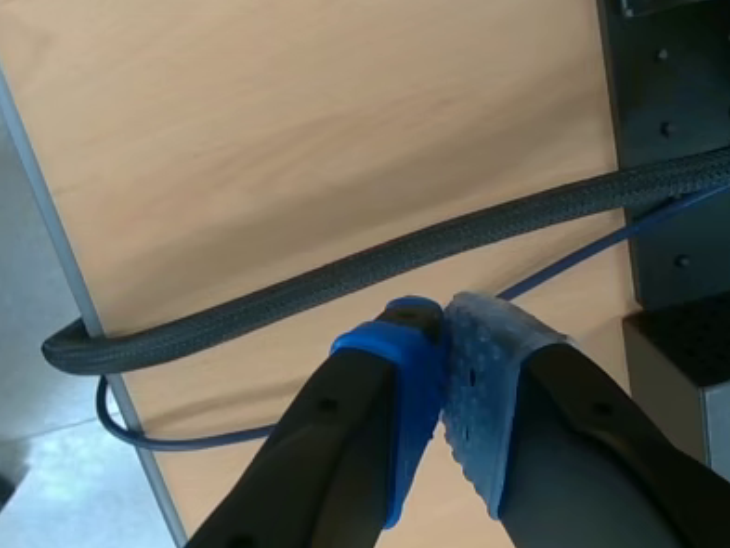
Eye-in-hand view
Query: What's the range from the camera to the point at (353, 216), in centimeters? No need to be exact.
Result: 32 centimeters from the camera.
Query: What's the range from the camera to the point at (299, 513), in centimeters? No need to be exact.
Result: 7 centimeters from the camera.
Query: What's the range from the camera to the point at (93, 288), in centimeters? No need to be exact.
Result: 32 centimeters from the camera.
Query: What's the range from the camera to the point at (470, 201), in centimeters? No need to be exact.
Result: 32 centimeters from the camera.
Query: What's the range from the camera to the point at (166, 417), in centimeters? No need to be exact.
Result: 34 centimeters from the camera.
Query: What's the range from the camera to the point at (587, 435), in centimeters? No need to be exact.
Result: 8 centimeters from the camera.
